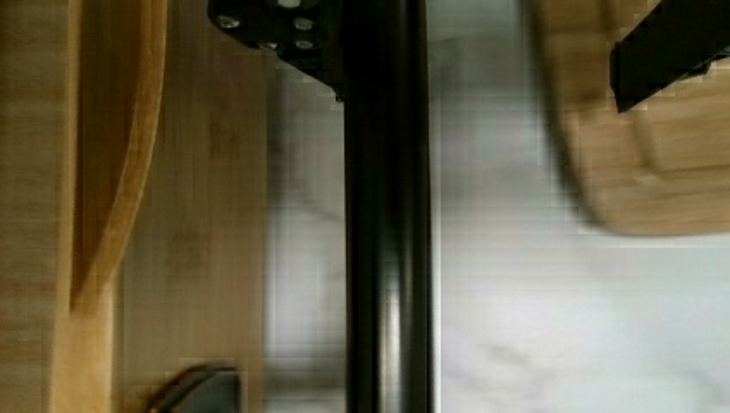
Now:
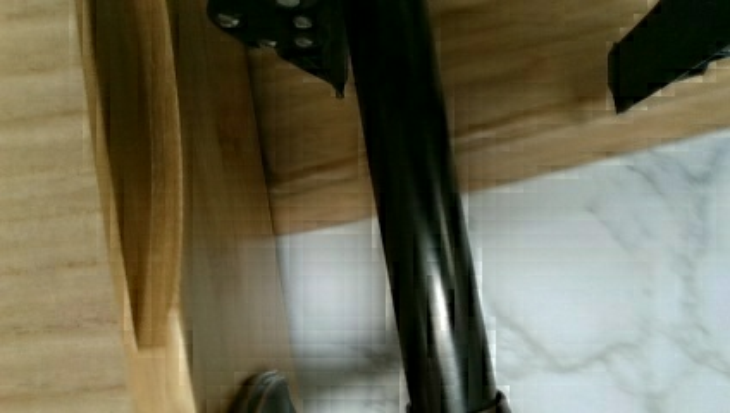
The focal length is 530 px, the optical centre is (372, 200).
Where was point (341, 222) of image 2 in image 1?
[709, 233]
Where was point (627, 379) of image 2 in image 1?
out of view
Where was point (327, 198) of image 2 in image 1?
[709, 205]
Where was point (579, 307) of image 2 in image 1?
out of view
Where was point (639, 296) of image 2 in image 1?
out of view
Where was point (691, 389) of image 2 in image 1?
out of view
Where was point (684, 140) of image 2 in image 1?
out of view
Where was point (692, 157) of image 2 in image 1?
out of view
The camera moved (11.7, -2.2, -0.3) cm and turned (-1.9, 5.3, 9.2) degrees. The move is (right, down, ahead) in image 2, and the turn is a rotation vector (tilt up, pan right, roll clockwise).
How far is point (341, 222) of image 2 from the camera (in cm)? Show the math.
In image 1: (709, 233)
Lens distortion: small
Without the rotation = (709, 233) rotated by (1.9, -5.3, -9.2) degrees = (644, 167)
Parallax in x = 644 − 341 = 303 px
Pixels from centre = 644 − 372 = 272 px
Depth = (focal length × move right − pixels from centre × move ahead) ÷ parallax = (530 × 11.7 − 272 × (-0.3)) ÷ 303 = (6201 − (-81.6)) ÷ 303 = 6282.6 ÷ 303 = 20.7 cm
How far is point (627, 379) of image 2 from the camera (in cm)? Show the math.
In image 1: out of view, so can't triangulate
Estimated depth ≈ 21.1 cm
